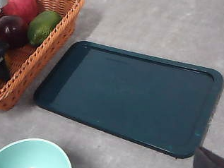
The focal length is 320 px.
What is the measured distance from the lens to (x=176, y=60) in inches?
21.18

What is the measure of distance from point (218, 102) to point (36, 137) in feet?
0.877

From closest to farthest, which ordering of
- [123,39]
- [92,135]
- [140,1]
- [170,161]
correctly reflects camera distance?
1. [170,161]
2. [92,135]
3. [123,39]
4. [140,1]

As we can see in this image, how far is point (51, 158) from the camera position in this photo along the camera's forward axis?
40.6 cm

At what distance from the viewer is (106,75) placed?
0.531 metres

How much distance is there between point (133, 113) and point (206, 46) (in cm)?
18.2

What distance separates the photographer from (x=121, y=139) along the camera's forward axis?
449 mm

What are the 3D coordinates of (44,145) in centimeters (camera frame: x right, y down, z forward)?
(-8.6, 7.9, 40.2)

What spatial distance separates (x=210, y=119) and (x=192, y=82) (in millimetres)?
68

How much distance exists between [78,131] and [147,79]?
0.138 meters

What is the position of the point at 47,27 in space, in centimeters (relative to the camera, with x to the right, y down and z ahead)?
(-11.5, -10.2, 55.8)

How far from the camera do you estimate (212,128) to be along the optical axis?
0.447m

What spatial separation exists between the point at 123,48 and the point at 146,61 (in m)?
0.057

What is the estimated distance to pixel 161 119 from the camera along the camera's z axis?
46.0 centimetres

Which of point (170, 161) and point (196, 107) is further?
point (196, 107)

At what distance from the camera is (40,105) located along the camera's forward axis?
0.503 meters

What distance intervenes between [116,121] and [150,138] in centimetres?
5.4

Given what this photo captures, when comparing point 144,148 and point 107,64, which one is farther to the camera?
point 107,64

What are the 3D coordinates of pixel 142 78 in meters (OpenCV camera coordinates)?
(0.048, -0.010, 0.516)

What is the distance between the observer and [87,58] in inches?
22.11

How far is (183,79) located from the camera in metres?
0.504

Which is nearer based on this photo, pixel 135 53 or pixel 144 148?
pixel 144 148

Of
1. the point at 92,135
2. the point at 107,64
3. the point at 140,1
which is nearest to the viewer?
the point at 92,135
